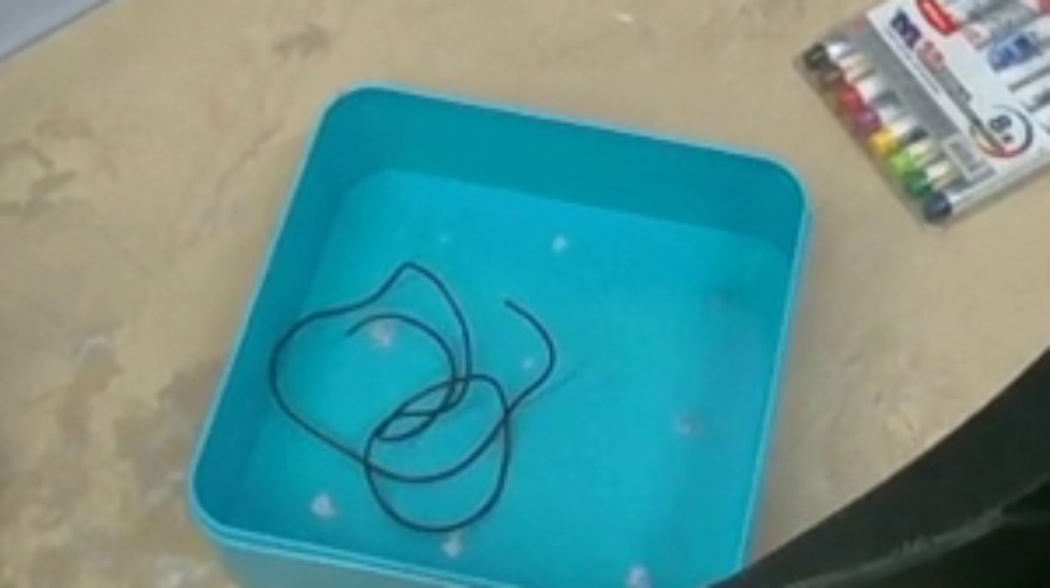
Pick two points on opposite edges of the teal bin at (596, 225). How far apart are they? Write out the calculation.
Physical size ≈ 19.5 cm
Opposite edges: (248, 321), (772, 432)
Size in pixels = √((772 - 248)² + (432 - 321)²) = 536 px
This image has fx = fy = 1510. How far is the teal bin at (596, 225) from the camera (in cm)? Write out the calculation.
Distance from the camera = focal length · physical size / size in pixels = 1510 · 19.5 / 536 = 54.9 cm
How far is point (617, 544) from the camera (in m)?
0.543
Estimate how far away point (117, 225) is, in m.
0.595
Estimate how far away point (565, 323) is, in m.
0.579
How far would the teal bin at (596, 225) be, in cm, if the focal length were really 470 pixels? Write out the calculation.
Distance from the camera = focal length · physical size / size in pixels = 470 · 19.5 / 536 = 17.1 cm
